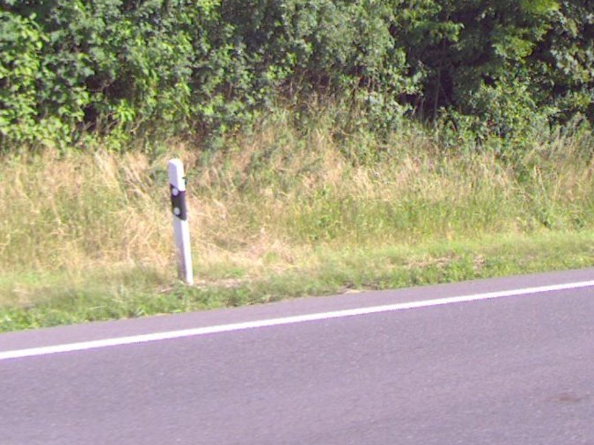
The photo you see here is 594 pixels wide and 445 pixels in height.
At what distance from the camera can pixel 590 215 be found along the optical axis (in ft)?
40.3

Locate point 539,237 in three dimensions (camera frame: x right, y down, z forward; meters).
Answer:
(2.83, 0.15, 10.30)

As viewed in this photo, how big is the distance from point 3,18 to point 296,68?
4492 mm

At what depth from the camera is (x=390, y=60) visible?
1320cm

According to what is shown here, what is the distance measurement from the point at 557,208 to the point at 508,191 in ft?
2.33

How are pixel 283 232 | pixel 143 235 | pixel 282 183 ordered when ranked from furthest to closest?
1. pixel 282 183
2. pixel 283 232
3. pixel 143 235

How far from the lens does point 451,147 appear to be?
13.2 meters

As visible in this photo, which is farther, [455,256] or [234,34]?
[234,34]

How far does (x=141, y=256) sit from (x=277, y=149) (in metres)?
4.56

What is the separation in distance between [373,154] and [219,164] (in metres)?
2.79

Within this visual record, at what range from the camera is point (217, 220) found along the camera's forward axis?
31.8 ft

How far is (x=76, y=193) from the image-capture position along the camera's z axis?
9.33 metres

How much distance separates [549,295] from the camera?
7502mm

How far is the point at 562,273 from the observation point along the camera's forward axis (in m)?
8.48

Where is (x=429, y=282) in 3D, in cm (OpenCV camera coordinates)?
(118, 51, 785)

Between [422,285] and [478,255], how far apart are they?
6.06 ft

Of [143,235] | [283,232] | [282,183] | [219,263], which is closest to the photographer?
[219,263]

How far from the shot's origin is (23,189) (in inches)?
370

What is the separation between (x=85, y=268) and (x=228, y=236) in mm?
1917

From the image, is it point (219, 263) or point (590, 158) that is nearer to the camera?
point (219, 263)

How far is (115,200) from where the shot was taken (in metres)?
9.10

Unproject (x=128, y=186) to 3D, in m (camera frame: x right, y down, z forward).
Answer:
(-1.93, -0.40, 9.88)

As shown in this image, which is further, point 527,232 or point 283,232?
point 527,232
